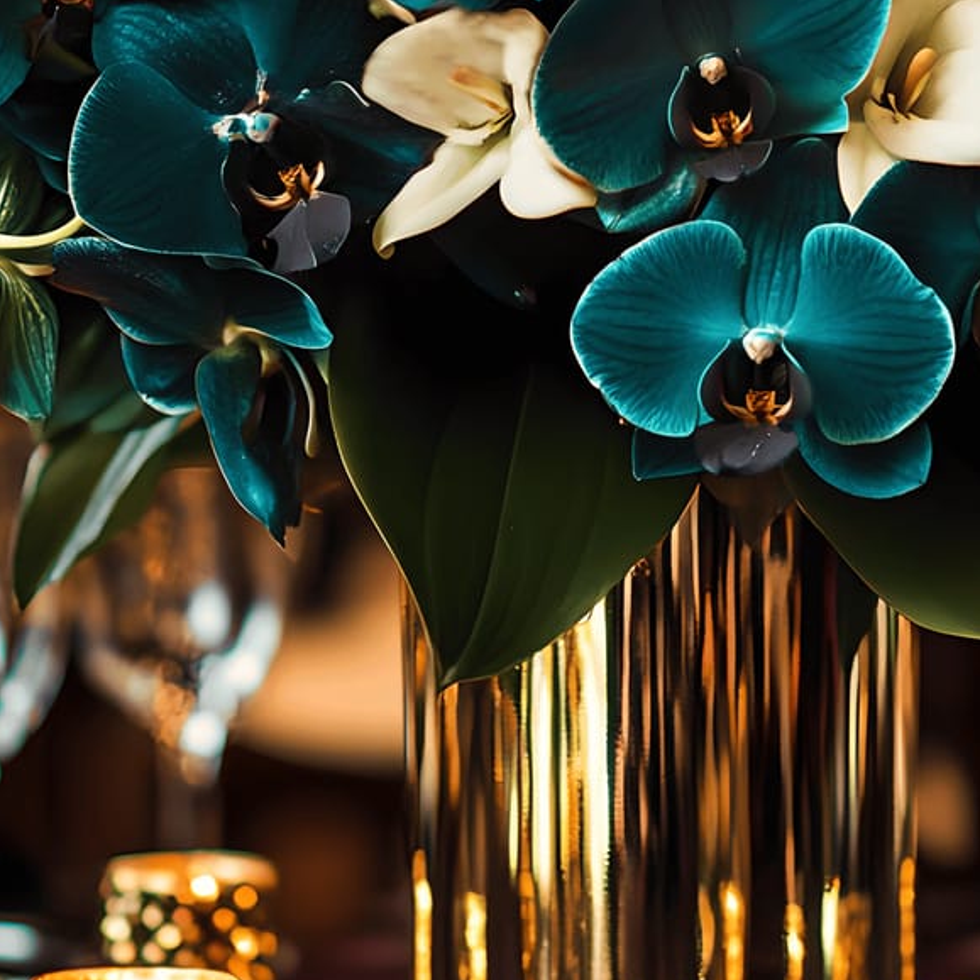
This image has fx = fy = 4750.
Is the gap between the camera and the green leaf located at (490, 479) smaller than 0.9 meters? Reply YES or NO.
NO

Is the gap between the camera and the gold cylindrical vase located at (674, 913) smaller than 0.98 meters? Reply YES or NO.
NO

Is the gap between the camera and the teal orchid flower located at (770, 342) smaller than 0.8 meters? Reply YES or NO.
NO

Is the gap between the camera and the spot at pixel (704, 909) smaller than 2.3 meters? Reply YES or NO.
YES

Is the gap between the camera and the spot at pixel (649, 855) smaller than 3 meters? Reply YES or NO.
YES

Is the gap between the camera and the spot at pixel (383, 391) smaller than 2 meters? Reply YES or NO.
YES

